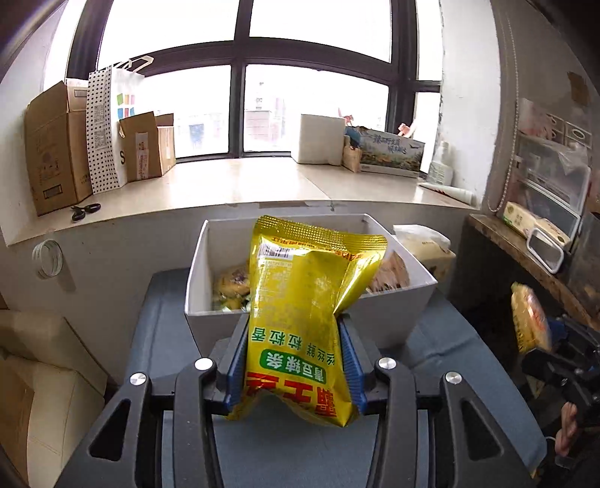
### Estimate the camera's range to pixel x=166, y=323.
Approximately 0.314m.

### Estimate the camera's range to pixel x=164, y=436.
Approximately 0.171m.

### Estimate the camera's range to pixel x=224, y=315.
Approximately 0.192m.

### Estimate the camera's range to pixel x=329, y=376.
Approximately 0.097m.

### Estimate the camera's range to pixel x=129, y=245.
Approximately 0.371m.

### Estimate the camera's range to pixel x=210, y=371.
Approximately 0.076m.

